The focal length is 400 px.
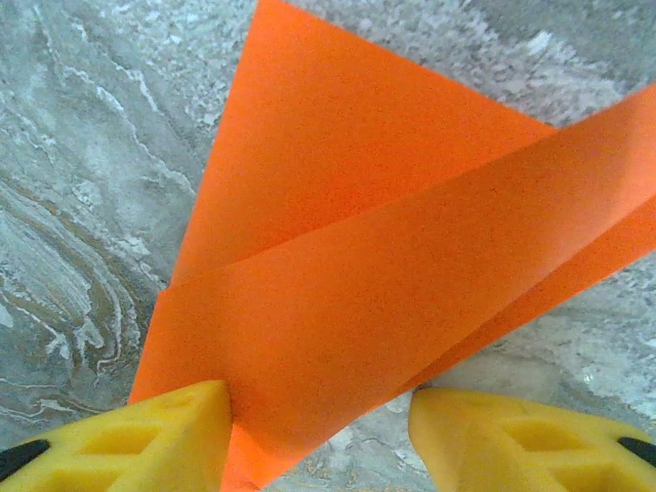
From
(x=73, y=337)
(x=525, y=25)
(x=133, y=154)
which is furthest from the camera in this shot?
(x=73, y=337)

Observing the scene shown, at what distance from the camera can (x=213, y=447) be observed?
0.08 meters

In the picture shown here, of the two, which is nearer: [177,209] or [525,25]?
[525,25]

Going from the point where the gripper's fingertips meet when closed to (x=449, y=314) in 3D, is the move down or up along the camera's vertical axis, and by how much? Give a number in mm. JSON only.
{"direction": "up", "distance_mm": 23}

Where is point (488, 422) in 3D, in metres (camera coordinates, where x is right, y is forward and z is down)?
(0.027, 0.068, 0.030)

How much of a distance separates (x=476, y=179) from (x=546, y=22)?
0.084 feet

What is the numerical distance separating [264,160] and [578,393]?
0.08 metres

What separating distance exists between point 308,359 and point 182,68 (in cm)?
6.2

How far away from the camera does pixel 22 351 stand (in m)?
0.11

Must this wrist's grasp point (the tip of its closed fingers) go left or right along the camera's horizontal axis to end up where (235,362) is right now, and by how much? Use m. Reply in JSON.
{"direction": "left", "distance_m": 0.022}

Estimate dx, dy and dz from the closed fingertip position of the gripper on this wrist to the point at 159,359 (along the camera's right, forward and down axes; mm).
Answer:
(-42, 3, -8)

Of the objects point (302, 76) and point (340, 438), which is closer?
point (302, 76)

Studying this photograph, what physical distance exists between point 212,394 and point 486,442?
5.3cm

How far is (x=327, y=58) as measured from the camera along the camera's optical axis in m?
0.07

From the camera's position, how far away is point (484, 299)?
0.07 m

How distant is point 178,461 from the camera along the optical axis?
0.07 meters

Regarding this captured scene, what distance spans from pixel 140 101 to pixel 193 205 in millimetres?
22

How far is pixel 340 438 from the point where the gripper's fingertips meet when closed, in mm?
12

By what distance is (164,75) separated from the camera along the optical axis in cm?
7.6

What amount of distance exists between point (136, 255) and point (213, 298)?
0.071 ft

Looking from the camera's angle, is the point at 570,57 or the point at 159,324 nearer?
the point at 570,57

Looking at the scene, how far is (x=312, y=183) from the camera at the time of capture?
0.247 ft

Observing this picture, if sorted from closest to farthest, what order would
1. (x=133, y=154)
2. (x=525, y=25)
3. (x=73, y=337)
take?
(x=525, y=25) → (x=133, y=154) → (x=73, y=337)

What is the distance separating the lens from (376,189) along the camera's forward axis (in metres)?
0.07

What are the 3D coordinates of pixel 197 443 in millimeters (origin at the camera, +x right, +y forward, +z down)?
(-24, 72, 36)

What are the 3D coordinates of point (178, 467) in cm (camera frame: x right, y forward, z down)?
(-2.5, 6.5, 3.6)

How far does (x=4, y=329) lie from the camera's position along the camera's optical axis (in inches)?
4.30
